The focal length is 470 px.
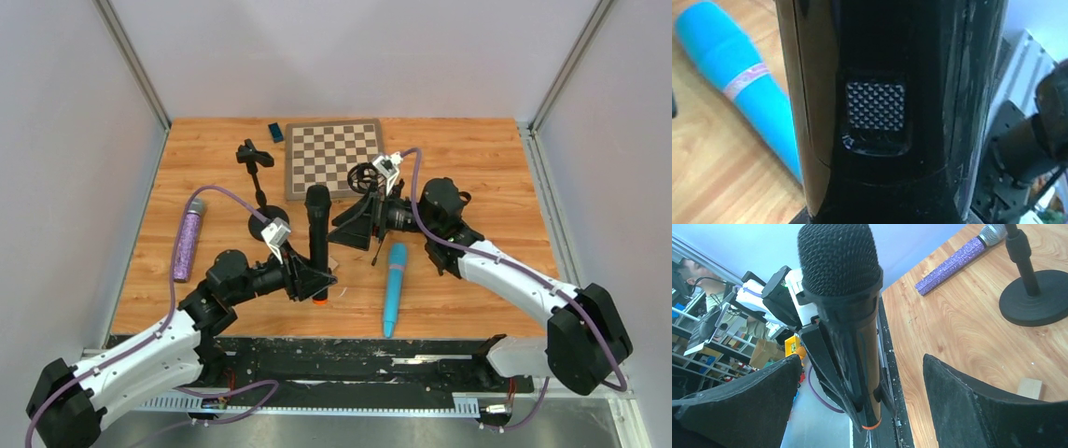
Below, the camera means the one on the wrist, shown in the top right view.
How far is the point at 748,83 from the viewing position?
0.350 metres

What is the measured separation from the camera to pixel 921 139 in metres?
0.078

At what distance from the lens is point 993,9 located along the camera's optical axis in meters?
0.070

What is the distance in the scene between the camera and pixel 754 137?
368mm

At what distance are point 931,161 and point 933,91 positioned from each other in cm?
1.4

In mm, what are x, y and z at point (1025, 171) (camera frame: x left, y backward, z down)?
(-168, -495, 63)

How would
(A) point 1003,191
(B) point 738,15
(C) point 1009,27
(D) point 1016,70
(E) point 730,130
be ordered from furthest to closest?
1. (C) point 1009,27
2. (D) point 1016,70
3. (A) point 1003,191
4. (B) point 738,15
5. (E) point 730,130

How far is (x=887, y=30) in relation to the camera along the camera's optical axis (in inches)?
2.65

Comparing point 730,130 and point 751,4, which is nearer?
point 730,130

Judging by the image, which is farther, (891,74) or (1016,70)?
(1016,70)

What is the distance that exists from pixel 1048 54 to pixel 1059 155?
36.7 centimetres

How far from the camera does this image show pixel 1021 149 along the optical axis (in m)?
0.489

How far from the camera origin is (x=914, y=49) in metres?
0.069

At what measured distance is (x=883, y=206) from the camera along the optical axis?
86mm

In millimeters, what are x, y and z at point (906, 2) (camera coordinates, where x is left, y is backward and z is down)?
(-5, -65, -15)

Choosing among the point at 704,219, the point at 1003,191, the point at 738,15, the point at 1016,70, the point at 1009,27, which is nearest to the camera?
the point at 704,219

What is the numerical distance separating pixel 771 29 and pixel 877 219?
379 mm

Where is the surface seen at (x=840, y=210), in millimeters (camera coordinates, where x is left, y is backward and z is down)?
(5, -89, 19)

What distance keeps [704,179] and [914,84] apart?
287 mm

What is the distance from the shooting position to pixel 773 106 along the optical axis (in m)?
0.353

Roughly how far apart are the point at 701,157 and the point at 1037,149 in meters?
0.324

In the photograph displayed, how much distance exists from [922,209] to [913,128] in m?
0.019
